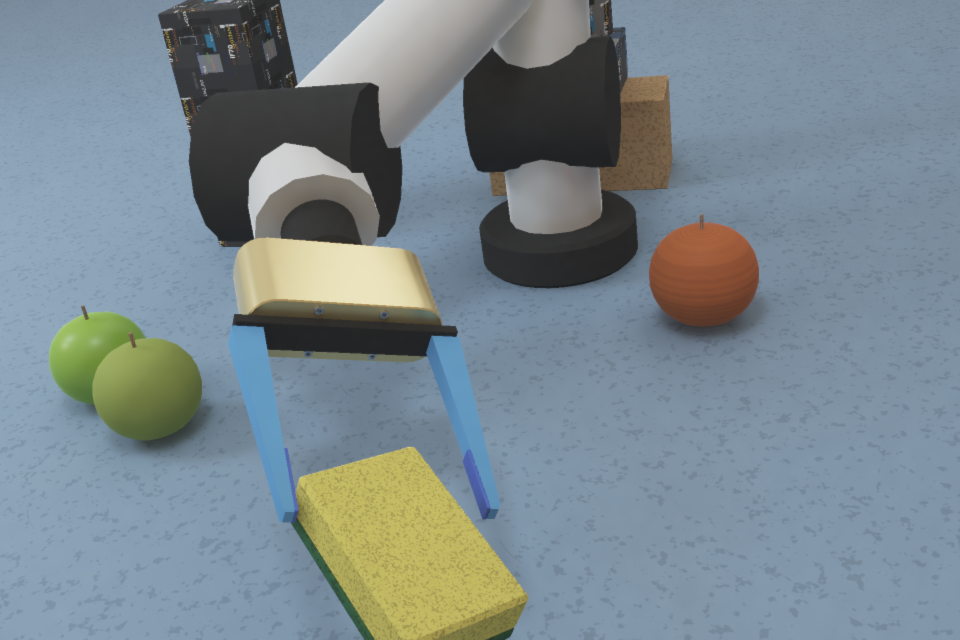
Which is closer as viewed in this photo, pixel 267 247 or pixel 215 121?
pixel 267 247

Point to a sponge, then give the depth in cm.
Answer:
(405, 553), 42.6 cm

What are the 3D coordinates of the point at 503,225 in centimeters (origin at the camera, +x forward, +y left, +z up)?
(83.8, -1.8, 7.4)

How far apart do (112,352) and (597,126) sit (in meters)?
0.36

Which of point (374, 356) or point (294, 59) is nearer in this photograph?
point (374, 356)

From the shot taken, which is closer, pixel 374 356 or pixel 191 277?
pixel 374 356

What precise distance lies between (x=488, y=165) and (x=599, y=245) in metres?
0.10

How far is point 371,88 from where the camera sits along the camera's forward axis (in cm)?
64.7

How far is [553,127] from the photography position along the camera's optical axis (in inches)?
29.89

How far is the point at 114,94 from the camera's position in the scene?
1525 mm

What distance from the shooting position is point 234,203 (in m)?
0.64

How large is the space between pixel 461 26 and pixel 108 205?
56.2 cm

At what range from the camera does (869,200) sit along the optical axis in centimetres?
87.5

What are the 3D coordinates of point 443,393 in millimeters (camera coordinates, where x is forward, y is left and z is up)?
(536, 18, -37)

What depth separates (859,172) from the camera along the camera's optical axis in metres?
0.93

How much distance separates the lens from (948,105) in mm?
1046

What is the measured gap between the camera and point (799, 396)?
0.64 m

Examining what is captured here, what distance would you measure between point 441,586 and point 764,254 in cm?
48.3
